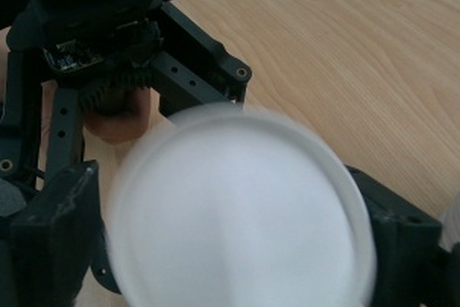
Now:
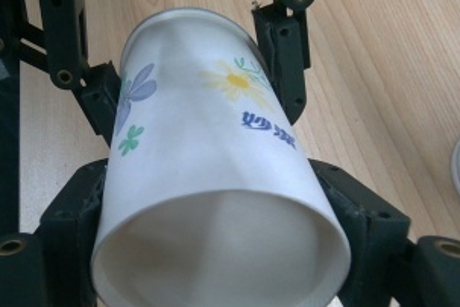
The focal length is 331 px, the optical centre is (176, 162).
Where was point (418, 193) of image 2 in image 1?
hidden
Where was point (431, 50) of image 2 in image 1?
[390, 145]
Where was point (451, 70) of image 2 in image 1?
[412, 159]
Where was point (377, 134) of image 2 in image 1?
hidden
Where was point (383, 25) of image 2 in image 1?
[343, 129]
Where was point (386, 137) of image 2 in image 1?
hidden
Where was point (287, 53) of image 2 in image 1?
moved
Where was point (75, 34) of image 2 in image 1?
moved
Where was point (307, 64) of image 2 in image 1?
moved
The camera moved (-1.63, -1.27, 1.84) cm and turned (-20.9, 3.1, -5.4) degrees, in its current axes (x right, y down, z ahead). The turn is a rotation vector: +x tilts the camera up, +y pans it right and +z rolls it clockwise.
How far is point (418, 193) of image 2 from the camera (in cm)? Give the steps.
Match in image 1: hidden, so can't triangulate
Depth by eye ≈ 17.7 cm
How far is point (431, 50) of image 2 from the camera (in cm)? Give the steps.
Match in image 1: (390, 145)
Lens distortion: small
Without the rotation = (390, 145) rotated by (20.9, -3.1, 5.4) degrees = (387, 40)
Disparity in x = 387 − 431 = -44 px
Pixels from centre = 387 − 176 = 211 px
Depth = (focal length × move right − pixels from centre × move ahead) / disparity = (331 × (-1.63) − 211 × 1.84) / (-44) = (-539.53 − 388.24) / (-44) = -927.77 / (-44) = 21.1 cm
